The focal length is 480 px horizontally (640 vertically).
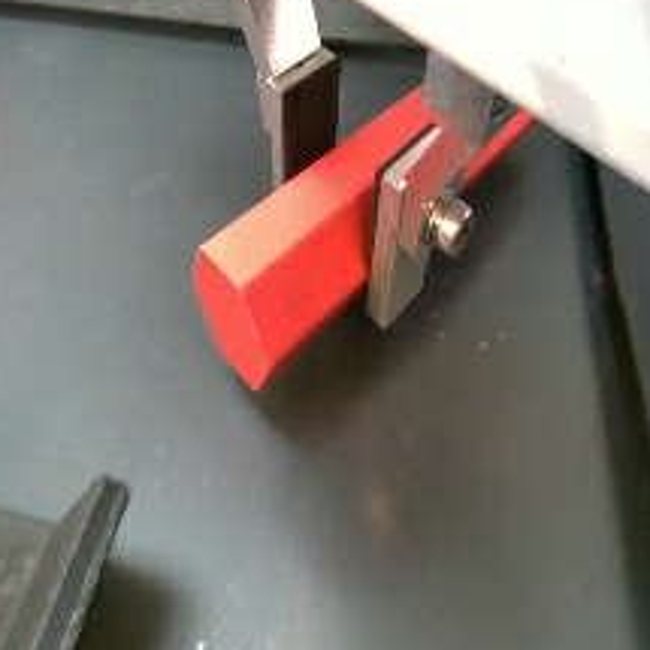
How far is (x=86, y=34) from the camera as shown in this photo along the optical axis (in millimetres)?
266

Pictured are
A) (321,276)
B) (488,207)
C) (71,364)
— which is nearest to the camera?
(321,276)

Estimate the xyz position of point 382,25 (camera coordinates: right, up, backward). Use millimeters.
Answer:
(28, 111, -238)

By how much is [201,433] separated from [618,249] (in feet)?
0.47

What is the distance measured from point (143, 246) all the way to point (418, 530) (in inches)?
4.94

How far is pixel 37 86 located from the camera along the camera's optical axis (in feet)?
0.78

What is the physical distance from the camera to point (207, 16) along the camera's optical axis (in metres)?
0.25

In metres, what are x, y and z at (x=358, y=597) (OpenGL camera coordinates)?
(0.008, -0.050, -0.115)

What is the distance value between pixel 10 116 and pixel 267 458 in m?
0.19

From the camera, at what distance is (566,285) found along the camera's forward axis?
0.550 ft

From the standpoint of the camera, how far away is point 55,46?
0.850 ft

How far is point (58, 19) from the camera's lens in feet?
0.90

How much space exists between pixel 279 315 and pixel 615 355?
4.25 inches

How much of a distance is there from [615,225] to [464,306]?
0.06 meters

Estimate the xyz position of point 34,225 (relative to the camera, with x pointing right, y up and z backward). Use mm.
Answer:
(-115, 30, -185)

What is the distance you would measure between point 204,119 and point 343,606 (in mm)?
175

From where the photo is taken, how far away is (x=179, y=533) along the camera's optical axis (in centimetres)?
12.3

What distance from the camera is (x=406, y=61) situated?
0.798 feet

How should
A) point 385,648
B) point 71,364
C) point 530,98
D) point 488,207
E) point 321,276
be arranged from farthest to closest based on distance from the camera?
point 488,207 > point 71,364 > point 321,276 > point 385,648 > point 530,98

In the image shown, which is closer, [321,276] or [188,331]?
[321,276]

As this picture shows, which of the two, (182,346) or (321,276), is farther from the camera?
(182,346)

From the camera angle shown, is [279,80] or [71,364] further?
[71,364]

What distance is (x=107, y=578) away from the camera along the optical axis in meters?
0.12
